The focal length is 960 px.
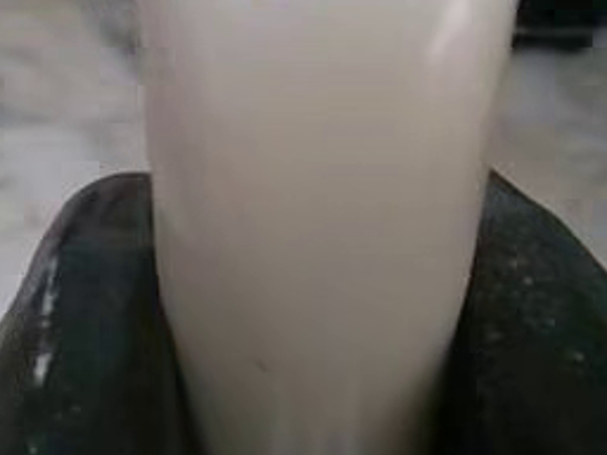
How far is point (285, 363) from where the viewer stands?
65 mm

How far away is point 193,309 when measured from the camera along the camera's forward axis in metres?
0.06

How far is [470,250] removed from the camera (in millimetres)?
66

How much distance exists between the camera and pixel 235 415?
67mm

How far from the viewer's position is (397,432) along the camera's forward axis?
0.07 meters

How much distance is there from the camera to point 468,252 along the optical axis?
0.214 feet

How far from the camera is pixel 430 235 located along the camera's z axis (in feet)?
0.20

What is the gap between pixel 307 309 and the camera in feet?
0.20
